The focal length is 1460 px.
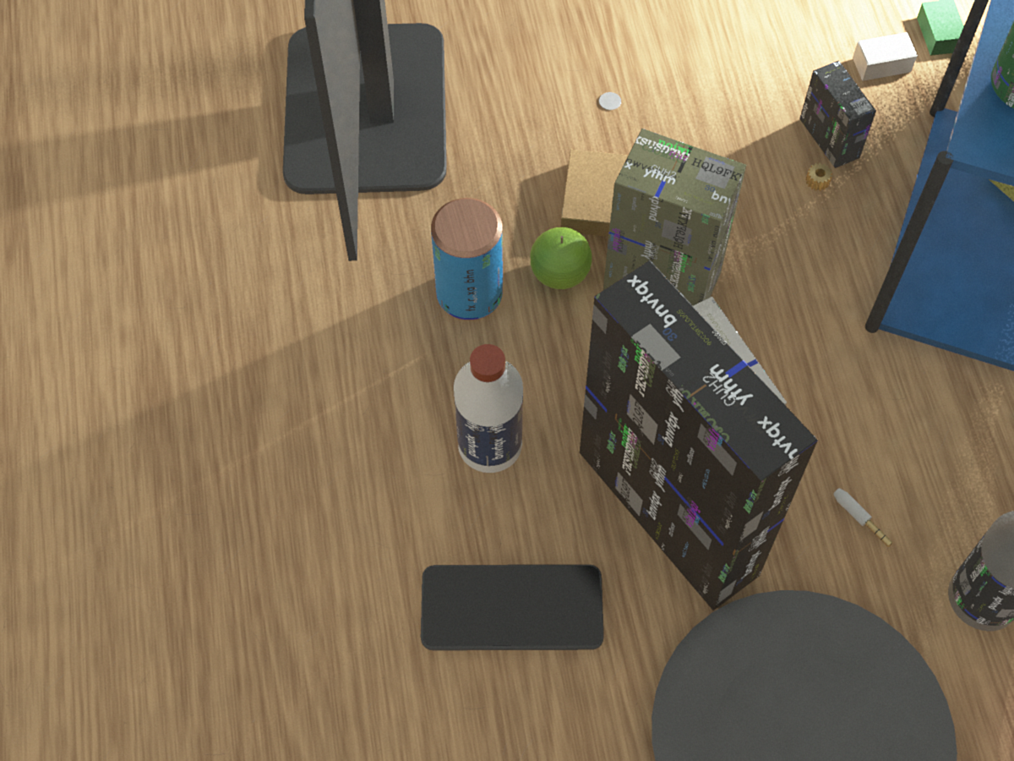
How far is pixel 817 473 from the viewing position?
4.475 ft

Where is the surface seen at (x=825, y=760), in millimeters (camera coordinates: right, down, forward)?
(269, 321, 1235)

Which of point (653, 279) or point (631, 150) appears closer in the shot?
point (653, 279)

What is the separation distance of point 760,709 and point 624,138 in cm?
61.8

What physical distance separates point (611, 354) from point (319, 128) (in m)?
0.53

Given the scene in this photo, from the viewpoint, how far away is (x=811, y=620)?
128.5 cm

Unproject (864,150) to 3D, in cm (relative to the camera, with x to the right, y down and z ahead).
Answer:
(37.5, -24.1, 153.6)

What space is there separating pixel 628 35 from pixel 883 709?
774 millimetres

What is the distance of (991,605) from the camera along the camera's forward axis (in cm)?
124.3

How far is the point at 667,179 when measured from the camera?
4.251 feet

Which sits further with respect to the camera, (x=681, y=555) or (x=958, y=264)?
(x=958, y=264)

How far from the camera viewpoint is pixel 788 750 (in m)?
1.24

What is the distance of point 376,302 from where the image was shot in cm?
145.2

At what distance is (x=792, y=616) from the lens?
128.6 centimetres

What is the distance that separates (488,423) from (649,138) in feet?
0.97

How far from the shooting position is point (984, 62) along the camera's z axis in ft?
4.06

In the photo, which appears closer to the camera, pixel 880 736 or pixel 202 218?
pixel 880 736
